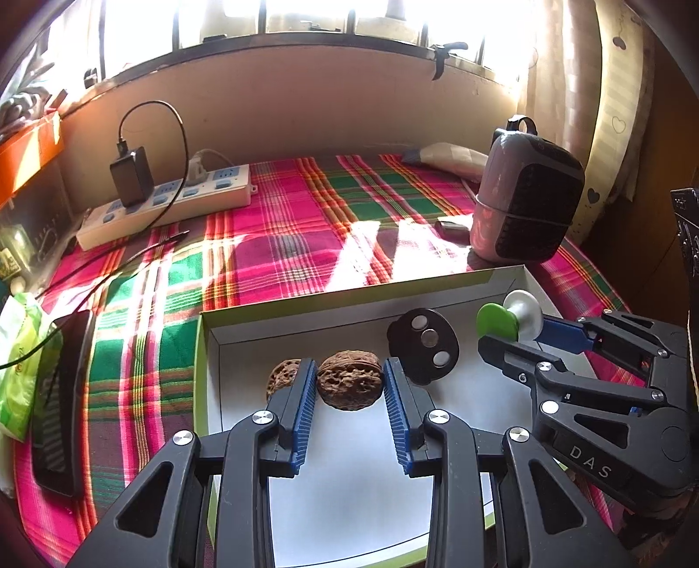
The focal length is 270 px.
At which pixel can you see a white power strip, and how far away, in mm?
[175, 206], 244 mm

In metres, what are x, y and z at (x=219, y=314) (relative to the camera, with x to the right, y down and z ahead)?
(-0.074, 0.010, 0.141)

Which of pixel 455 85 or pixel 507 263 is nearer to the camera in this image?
pixel 507 263

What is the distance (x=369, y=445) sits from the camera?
13.1 centimetres

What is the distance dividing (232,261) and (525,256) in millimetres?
277

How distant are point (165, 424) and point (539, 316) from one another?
9.15 inches

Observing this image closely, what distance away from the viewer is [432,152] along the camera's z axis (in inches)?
14.86

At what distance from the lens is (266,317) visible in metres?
0.153

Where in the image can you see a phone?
(61, 393)

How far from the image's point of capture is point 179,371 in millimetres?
146

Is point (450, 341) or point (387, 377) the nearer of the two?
point (387, 377)

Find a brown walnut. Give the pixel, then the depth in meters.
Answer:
(350,385), 0.102 meters

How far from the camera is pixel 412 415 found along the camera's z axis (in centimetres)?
7.6

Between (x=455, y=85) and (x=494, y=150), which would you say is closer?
(x=494, y=150)

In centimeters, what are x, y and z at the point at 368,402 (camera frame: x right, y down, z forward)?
(0.8, 4.4, 10.6)

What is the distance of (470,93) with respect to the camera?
38.3 centimetres

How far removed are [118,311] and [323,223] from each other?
21.6cm

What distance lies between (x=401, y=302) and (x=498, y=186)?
0.427 feet

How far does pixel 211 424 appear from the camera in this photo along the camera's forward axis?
0.113 m

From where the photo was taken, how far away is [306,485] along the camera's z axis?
0.113m
